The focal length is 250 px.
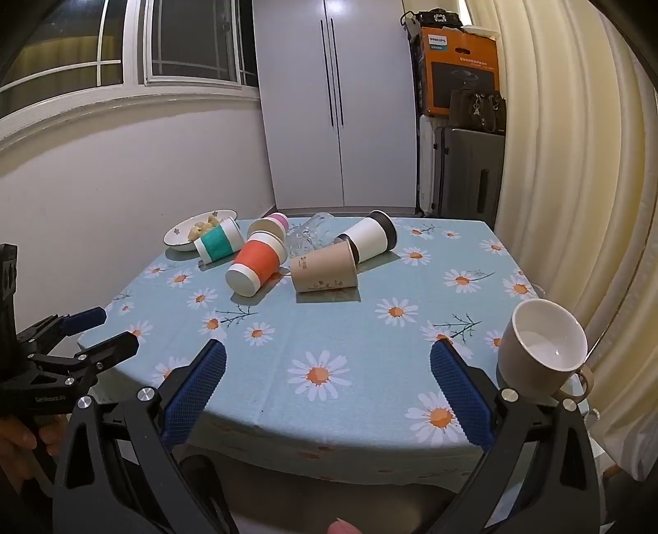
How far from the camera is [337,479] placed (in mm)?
305

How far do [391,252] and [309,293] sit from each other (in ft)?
0.56

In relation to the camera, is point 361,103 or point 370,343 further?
point 361,103

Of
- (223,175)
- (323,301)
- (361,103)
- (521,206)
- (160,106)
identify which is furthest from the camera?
(361,103)

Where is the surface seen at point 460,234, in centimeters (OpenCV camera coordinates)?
(28.8, -8.2, 48.3)

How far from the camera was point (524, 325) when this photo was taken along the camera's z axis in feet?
0.71

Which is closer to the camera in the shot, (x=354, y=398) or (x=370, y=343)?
(x=354, y=398)

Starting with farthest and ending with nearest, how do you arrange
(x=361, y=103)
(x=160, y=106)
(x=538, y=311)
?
(x=361, y=103), (x=160, y=106), (x=538, y=311)

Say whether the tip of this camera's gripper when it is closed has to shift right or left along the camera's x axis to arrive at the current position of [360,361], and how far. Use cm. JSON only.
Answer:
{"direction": "right", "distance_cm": 3.6}

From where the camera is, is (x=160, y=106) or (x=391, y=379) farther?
(x=160, y=106)

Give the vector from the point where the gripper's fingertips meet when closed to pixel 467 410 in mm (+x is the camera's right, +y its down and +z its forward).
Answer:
(47, 10, -63)

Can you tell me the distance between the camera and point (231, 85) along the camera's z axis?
1085 mm

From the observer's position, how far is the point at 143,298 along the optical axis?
1.294 ft

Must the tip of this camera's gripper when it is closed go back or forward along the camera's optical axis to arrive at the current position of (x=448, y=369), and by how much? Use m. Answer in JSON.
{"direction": "back", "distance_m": 0.045}

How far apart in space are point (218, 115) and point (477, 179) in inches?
52.42

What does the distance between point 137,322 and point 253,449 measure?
0.918 feet

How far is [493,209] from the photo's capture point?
1.02 meters

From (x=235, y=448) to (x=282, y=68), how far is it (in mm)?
1863

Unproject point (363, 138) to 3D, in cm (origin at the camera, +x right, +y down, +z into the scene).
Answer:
(23.7, -85.5, 143.1)

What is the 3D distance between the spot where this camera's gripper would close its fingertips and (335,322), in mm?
189

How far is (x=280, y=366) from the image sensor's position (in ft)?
0.87

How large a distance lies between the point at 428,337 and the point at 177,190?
1.04 m

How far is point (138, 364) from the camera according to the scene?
26.4cm

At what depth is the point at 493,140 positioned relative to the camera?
848mm

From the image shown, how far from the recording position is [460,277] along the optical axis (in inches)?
14.29

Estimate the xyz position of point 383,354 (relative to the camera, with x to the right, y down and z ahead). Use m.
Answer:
(0.063, 0.090, 0.265)

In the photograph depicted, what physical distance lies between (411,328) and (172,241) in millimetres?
577
